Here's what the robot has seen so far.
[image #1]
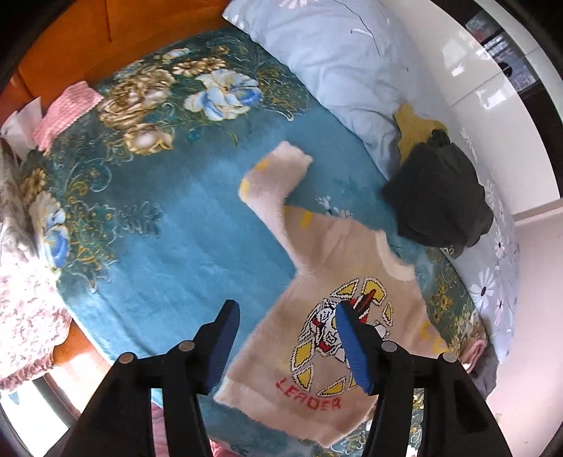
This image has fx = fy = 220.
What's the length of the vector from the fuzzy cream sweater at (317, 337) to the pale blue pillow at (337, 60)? 67 cm
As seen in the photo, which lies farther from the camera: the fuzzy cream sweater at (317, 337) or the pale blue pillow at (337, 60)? The pale blue pillow
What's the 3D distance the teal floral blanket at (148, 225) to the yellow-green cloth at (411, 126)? 68 cm
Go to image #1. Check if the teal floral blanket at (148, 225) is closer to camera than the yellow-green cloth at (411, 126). Yes
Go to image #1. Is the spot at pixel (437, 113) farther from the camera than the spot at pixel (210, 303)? Yes
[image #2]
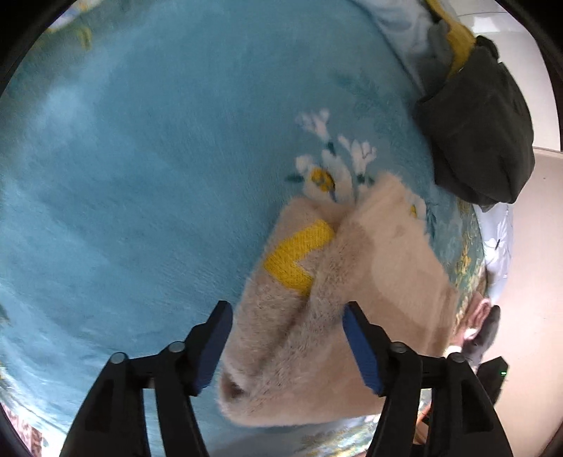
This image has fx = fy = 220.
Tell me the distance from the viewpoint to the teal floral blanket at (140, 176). 8 cm
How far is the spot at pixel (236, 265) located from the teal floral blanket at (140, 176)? 6 cm
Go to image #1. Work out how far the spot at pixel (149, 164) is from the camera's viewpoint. 34 cm
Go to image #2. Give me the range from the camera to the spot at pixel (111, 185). 7 cm
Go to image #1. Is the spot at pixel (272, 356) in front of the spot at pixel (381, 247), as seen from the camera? Yes
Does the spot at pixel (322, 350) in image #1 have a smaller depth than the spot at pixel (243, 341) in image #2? No
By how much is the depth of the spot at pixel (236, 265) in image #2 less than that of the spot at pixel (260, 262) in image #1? 27 cm
